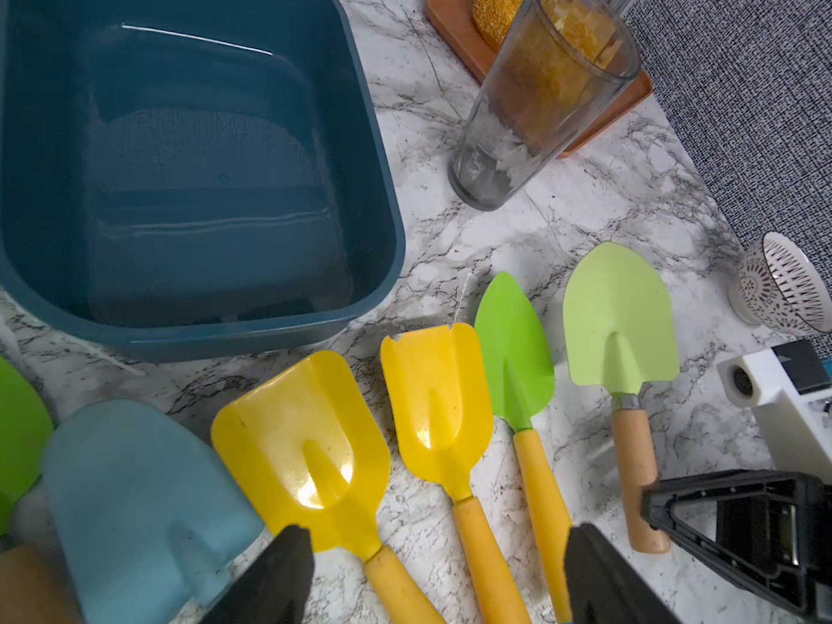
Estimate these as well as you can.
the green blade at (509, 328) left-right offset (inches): 2.2 right
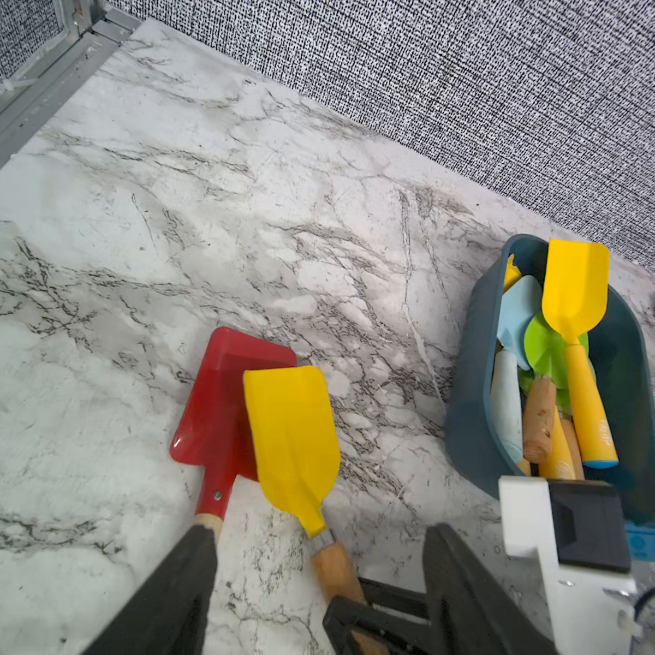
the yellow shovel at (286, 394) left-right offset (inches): 0.7 left
